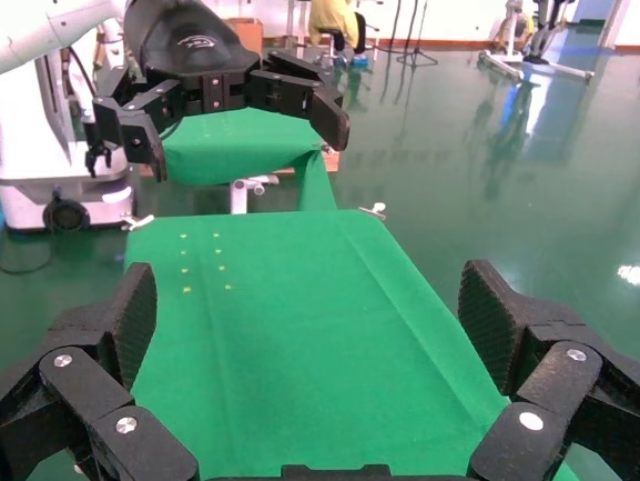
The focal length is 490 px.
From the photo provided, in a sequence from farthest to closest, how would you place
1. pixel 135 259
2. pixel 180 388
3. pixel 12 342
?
pixel 12 342
pixel 135 259
pixel 180 388

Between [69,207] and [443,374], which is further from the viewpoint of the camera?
[69,207]

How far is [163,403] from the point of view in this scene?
653mm

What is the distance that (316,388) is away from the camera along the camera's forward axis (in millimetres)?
706

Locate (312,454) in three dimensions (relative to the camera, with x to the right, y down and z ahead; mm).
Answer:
(-11, 274, 615)

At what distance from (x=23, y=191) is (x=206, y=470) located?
5.674ft

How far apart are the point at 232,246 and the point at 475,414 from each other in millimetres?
559

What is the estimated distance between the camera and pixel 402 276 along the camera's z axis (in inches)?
37.97

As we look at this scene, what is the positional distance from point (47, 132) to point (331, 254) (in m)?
1.38

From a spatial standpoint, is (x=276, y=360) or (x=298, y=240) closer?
(x=276, y=360)

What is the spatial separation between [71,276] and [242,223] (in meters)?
1.09

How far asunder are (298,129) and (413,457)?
3.889 feet

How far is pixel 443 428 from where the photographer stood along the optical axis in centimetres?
66.8

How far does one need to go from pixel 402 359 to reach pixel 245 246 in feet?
1.35

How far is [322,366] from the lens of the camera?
743 millimetres

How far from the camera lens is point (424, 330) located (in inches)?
32.94

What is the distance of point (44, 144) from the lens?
5.860 feet

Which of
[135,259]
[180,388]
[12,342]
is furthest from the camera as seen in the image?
[12,342]

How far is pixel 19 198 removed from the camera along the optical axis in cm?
186.4

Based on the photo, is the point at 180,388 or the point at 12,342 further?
the point at 12,342

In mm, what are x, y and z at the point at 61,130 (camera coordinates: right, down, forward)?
(-1020, -434, 1826)

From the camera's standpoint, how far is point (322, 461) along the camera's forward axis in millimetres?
608

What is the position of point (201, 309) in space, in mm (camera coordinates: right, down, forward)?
(-207, 119, 823)
